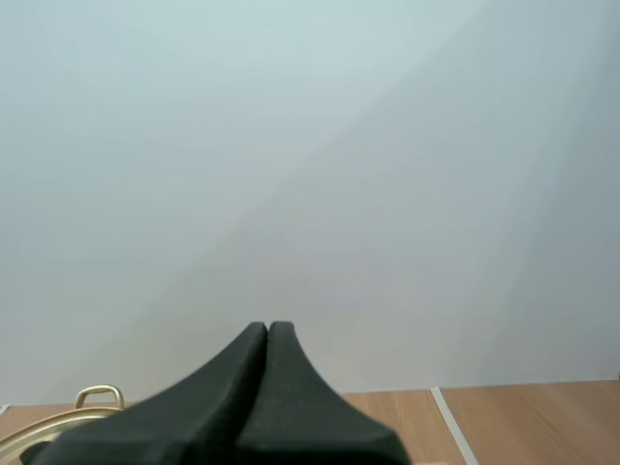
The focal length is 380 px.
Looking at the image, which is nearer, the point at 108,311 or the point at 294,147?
the point at 294,147

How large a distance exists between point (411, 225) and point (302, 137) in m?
0.17

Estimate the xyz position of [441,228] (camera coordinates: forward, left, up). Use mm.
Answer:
(474, -163, 10)

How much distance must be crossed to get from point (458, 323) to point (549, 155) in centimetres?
24.0

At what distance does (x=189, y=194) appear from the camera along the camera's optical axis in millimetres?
466

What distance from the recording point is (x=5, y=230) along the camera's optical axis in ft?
1.57

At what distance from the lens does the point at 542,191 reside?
18.33 inches

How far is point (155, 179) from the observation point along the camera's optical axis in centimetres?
46.2

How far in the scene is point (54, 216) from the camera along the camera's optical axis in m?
0.47

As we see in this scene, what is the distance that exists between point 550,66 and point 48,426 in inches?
26.74

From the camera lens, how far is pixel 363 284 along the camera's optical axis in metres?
0.49

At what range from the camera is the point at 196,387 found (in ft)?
0.23

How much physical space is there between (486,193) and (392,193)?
0.386 ft

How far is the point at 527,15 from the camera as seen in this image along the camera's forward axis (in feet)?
1.39

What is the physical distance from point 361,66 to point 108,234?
37.6 cm

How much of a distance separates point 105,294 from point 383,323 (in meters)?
0.37

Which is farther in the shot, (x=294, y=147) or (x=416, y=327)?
(x=416, y=327)

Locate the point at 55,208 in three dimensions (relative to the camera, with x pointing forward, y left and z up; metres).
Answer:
(0.472, 0.326, 0.035)

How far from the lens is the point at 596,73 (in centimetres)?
43.9

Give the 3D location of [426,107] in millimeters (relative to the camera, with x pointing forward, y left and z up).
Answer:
(443, -136, 153)

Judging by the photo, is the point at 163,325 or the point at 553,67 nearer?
the point at 553,67
